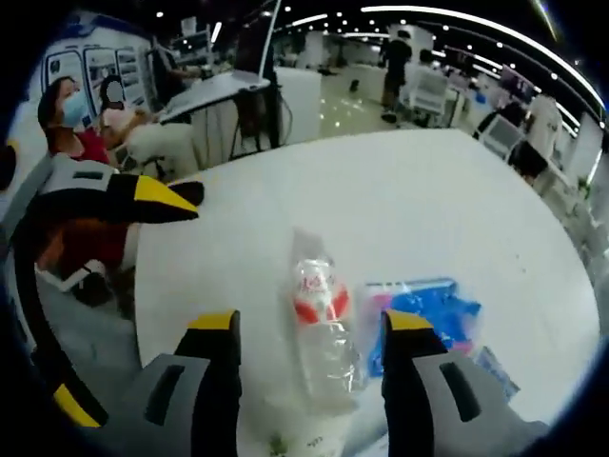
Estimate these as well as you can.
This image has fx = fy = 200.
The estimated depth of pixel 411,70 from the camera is 1790 mm.
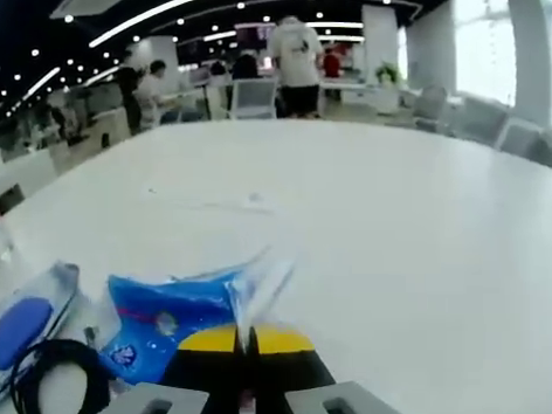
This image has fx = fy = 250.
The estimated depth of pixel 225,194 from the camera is 371 mm.
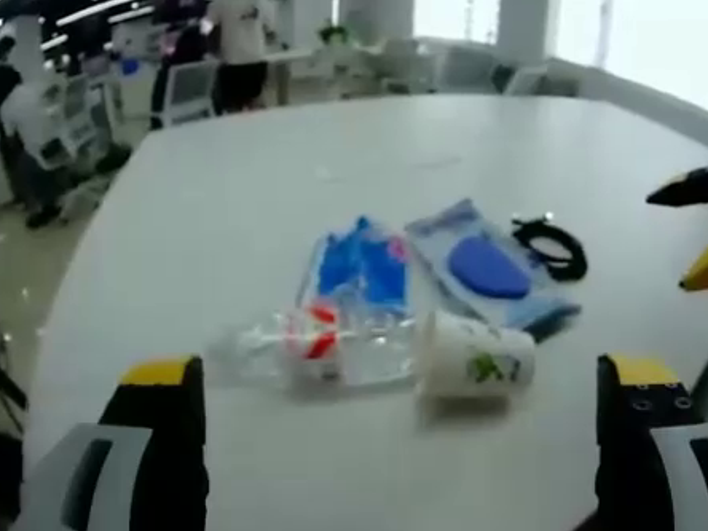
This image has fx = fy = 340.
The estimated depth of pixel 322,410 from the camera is 251 mm.
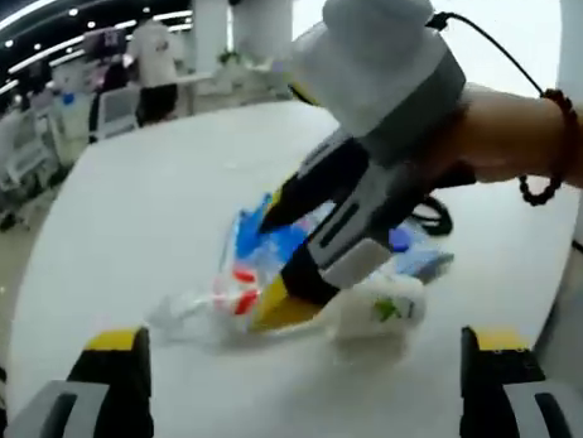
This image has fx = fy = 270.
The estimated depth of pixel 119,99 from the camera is 1752 mm.
